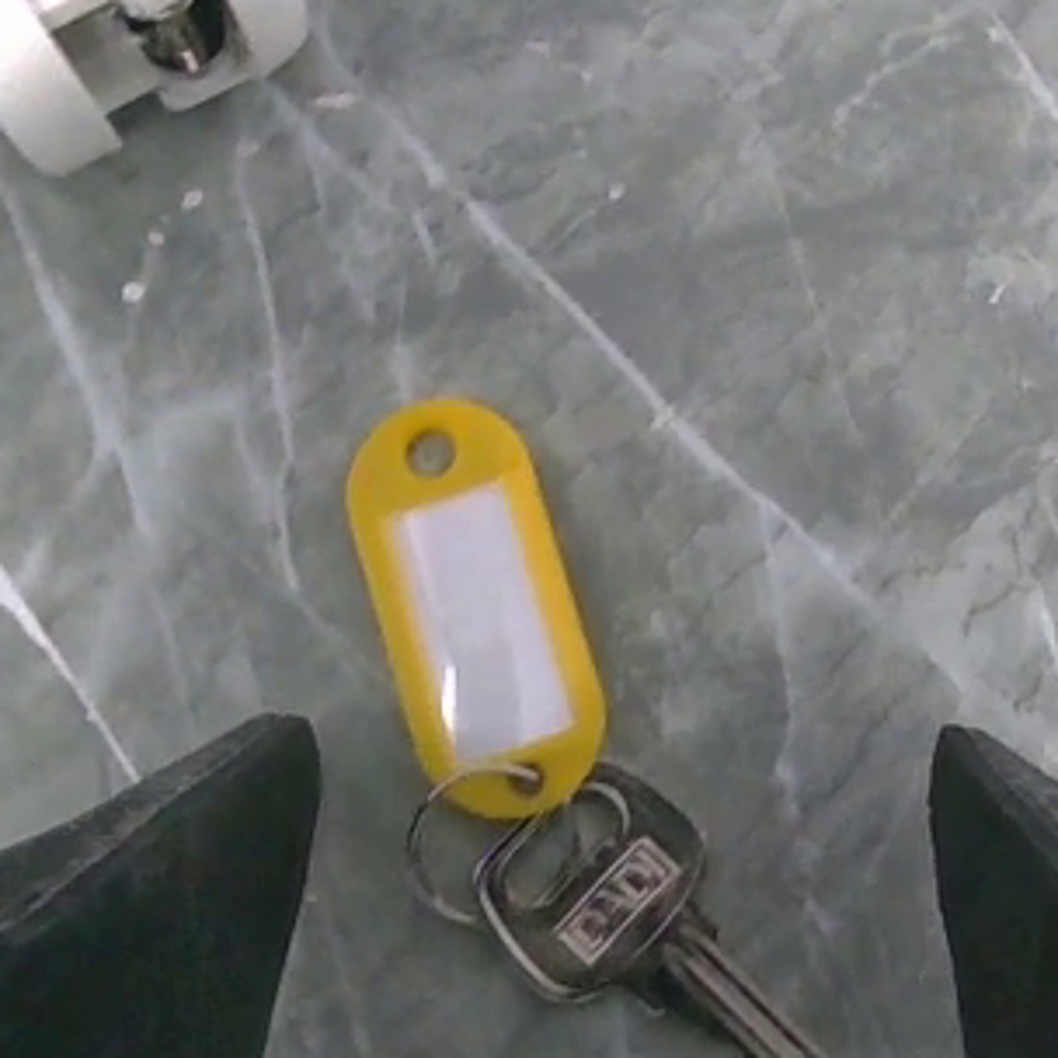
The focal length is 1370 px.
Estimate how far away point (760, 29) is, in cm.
17.1
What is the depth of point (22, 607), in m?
0.154
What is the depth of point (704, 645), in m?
0.160
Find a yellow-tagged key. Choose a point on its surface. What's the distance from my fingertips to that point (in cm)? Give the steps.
Where the fingertips would meet: pixel (686, 762), depth ≈ 14.9 cm
Yellow-tagged key: pixel (475, 600), depth ≈ 15.4 cm
Forward = object depth - fingertip depth = 15.4 - 14.9 = 0.5 cm
Right of the fingertips ≈ -2.4 cm
Down from the fingertips ≈ -1.8 cm
Straight-line distance = √(forward² + right² + down²) = √(0.5² + (-2.4)² + (-1.8)²) = 3.0 cm
